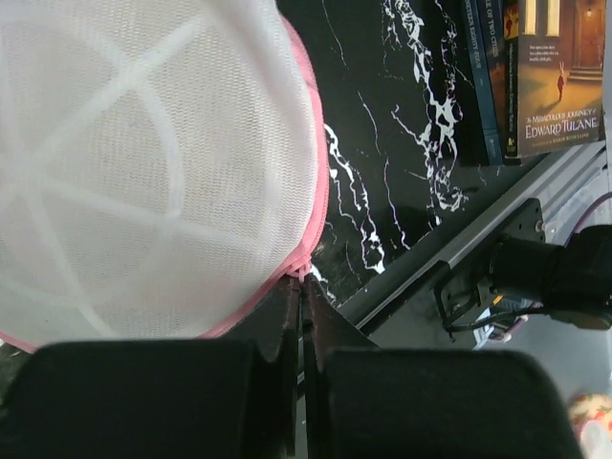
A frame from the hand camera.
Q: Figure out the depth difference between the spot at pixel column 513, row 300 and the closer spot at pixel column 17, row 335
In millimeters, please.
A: 298 mm
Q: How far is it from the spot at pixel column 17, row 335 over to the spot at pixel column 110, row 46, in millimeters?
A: 102 mm
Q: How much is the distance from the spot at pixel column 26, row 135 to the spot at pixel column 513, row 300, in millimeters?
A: 464 mm
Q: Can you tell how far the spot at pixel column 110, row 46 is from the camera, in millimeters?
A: 103 mm
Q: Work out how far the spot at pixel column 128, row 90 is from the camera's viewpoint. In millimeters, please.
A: 106 mm
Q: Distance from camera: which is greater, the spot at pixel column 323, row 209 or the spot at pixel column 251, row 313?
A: the spot at pixel column 323, row 209
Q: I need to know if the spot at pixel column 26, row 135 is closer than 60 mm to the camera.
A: no
